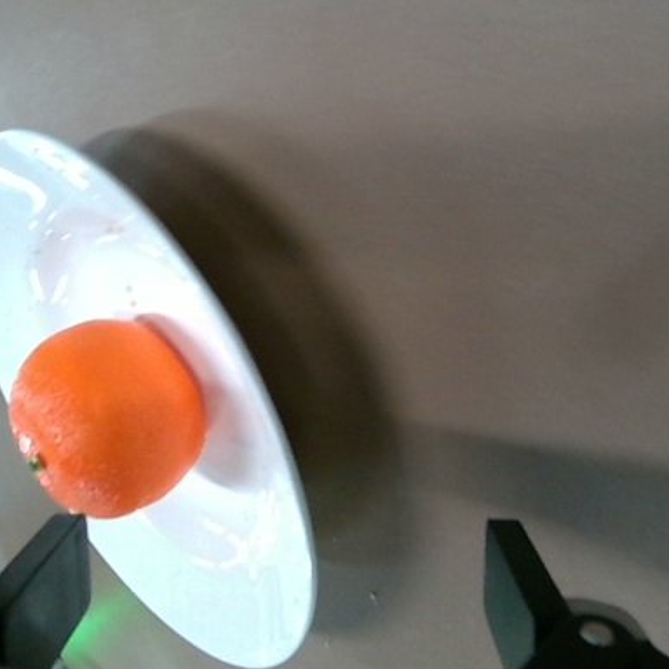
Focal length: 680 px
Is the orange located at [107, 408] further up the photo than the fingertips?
Yes.
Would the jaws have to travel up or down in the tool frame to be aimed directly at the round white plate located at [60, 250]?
Up.
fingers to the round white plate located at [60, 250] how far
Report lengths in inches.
Around 6.9 inches.
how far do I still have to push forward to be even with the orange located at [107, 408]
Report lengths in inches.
Around 2.6 inches.
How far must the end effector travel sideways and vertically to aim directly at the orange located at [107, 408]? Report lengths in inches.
Left: 2.6 inches and up: 0.5 inches.
